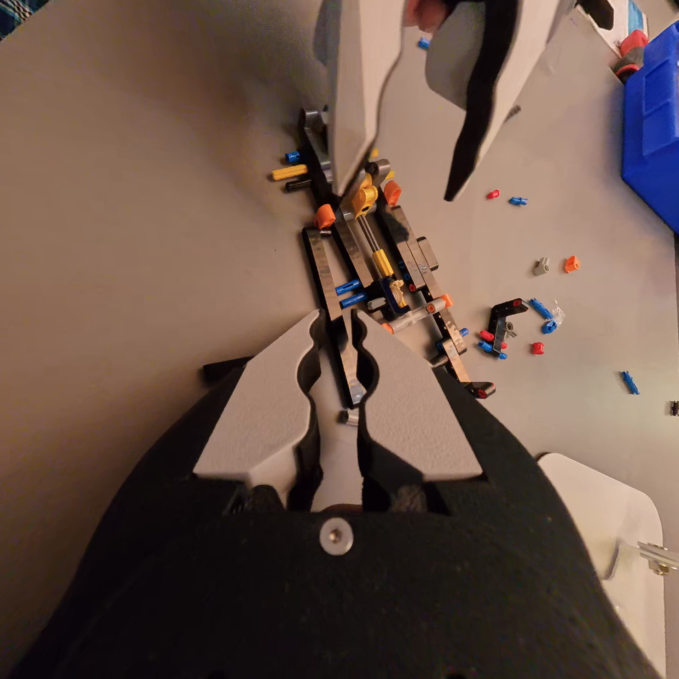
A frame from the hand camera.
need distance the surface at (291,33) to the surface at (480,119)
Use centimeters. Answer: about 14.5 centimeters
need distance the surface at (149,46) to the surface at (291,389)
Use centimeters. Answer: about 19.4 centimeters
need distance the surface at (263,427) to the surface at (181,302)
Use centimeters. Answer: about 8.9 centimeters
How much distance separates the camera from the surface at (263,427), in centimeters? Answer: about 7.3 centimeters
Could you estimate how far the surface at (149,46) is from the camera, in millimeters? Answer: about 146 millimeters
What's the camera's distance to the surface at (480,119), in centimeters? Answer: about 13.2 centimeters
